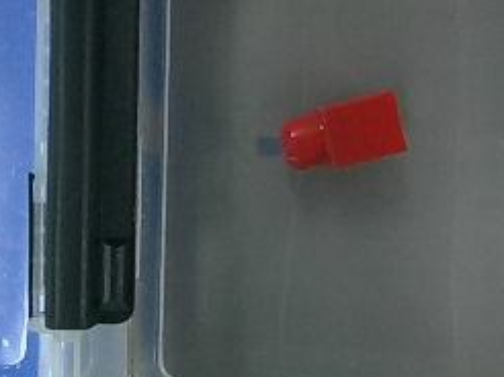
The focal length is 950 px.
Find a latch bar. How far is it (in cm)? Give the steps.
Location: (82, 78)
Opposite edges: (51, 75), (137, 76)
Span in the image = √((137 - 51)² + (76 - 75)²) = 86 px
Physical span ≈ 3.2 cm
Depth = focal length × physical span / span in the image = 950 × 3.2 / 86 = 35.3 cm
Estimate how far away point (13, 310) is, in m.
0.52
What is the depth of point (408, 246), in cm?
50.8
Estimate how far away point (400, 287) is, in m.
0.51
